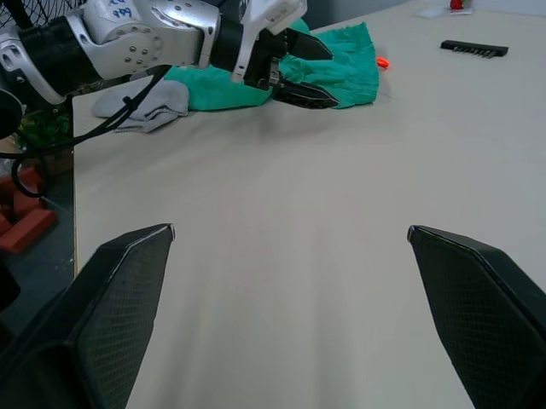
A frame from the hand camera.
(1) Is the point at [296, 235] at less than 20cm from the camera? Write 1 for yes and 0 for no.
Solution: 0
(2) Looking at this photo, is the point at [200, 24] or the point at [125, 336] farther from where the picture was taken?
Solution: point at [200, 24]
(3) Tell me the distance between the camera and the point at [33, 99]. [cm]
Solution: 29.1
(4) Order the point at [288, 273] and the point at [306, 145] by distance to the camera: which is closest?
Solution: point at [288, 273]
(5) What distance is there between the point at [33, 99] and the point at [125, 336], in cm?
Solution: 31.0
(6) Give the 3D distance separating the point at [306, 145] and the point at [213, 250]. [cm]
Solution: 15.4
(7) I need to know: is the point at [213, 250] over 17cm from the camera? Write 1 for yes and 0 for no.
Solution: 1
